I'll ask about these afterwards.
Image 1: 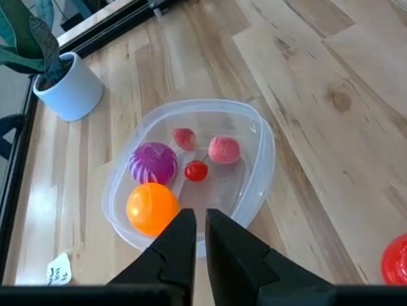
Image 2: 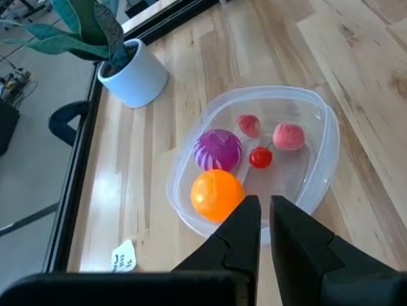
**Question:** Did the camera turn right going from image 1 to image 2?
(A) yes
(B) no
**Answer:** B

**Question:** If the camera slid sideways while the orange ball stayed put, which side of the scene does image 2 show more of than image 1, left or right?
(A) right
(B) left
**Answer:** B

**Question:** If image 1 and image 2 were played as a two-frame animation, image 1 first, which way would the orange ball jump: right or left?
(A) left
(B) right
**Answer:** B

